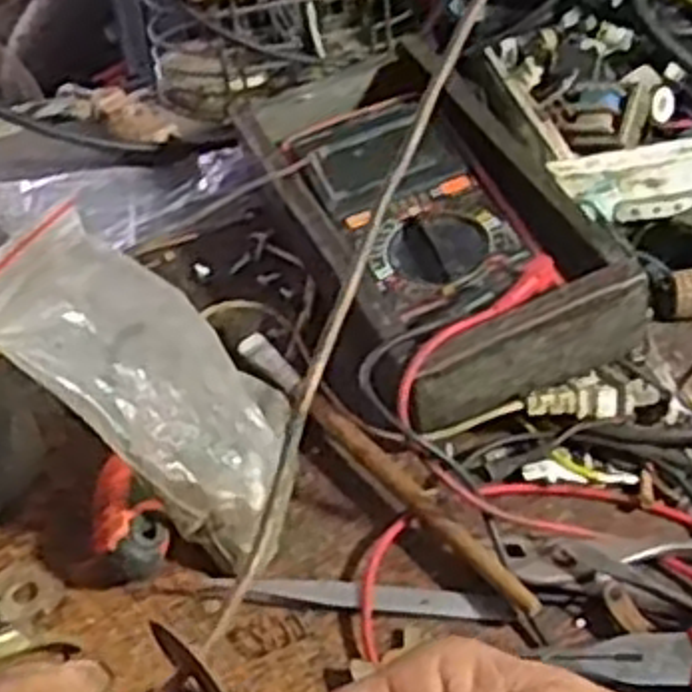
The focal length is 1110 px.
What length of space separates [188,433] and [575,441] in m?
0.16

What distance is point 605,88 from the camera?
573 millimetres

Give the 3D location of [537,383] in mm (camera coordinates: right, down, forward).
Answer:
(80, 16, 461)

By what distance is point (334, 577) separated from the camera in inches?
16.45

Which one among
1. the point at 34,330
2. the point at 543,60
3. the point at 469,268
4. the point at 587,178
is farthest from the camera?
the point at 543,60

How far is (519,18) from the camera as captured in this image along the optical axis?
2.028ft

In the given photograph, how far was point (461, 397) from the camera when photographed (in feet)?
1.46

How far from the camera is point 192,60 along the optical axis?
0.64m

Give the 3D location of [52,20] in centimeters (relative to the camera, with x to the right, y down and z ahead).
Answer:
(-42.9, -47.5, 170.9)

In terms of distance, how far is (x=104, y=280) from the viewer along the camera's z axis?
41.6cm

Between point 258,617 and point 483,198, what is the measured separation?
0.22 metres

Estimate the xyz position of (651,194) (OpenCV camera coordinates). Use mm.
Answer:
(152, -75, 556)

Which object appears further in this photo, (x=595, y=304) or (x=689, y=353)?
(x=689, y=353)

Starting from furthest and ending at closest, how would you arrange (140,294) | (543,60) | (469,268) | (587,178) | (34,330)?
(543,60)
(587,178)
(469,268)
(140,294)
(34,330)

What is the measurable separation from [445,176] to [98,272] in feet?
0.60

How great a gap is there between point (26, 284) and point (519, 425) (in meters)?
0.21

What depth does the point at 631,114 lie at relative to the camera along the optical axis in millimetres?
563

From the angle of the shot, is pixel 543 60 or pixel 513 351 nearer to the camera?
pixel 513 351

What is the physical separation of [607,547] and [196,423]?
163 millimetres

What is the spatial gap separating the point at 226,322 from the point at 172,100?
0.676ft

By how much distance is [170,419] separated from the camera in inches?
15.80

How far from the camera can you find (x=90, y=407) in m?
0.38

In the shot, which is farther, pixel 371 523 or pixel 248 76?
pixel 248 76
